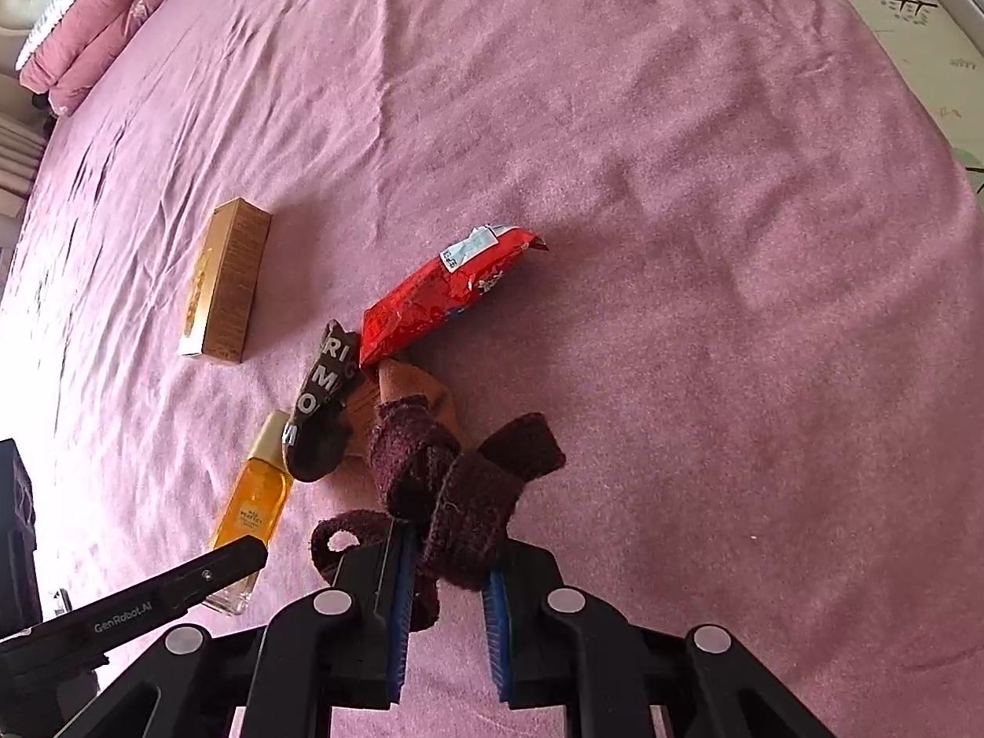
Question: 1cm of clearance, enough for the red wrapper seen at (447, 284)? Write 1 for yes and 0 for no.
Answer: 0

